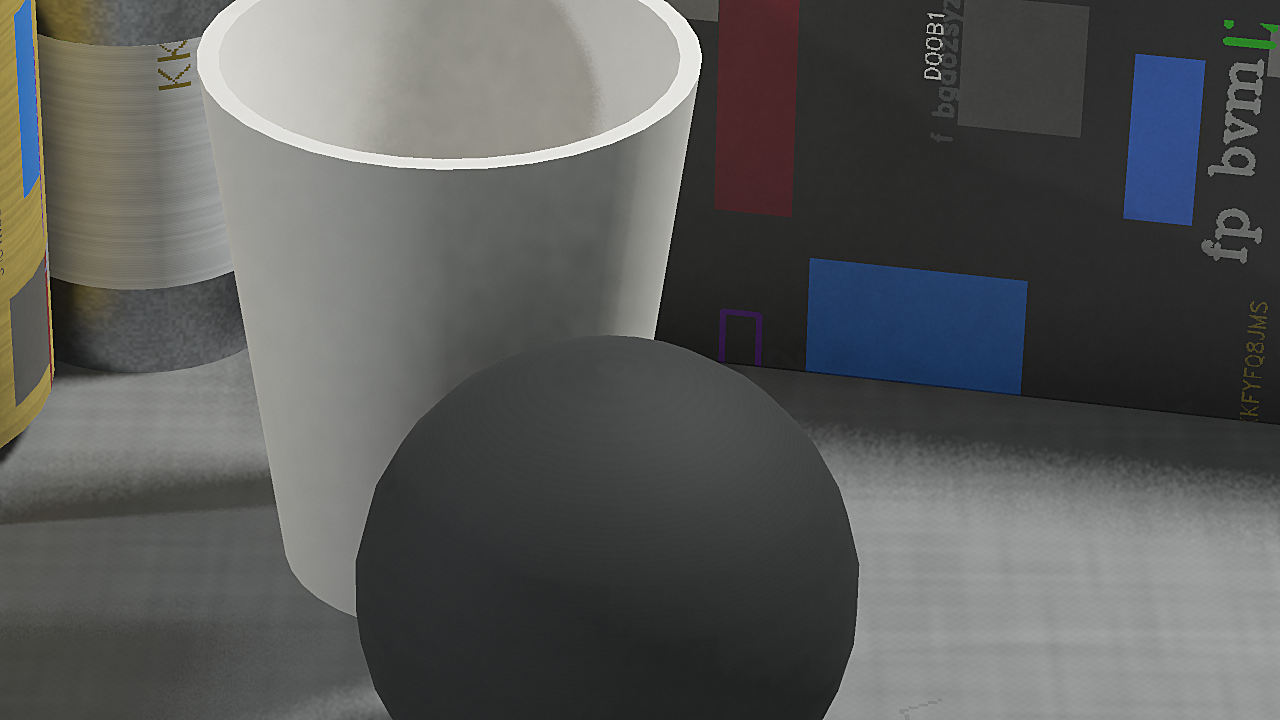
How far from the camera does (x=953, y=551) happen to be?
2.291ft

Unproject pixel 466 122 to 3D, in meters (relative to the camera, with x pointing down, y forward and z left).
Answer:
(-0.035, 0.696, 0.026)

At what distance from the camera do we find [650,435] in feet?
1.968

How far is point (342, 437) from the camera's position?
0.660 meters

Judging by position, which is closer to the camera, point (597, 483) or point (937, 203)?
point (597, 483)

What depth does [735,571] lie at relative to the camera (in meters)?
0.597

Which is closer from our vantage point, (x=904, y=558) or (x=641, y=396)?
(x=641, y=396)

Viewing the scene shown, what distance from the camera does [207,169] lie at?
727 millimetres

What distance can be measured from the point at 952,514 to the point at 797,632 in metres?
0.108

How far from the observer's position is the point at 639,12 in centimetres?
67.5

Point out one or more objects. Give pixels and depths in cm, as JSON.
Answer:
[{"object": "cup", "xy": [426, 239], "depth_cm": 63.5}]

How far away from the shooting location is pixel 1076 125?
0.713 meters

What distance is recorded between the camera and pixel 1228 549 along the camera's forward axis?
2.297ft

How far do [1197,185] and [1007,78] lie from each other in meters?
0.033

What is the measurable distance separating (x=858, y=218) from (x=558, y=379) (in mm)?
130

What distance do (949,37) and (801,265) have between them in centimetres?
4.7

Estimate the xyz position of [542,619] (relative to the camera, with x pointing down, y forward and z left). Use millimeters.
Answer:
(33, 593, 12)
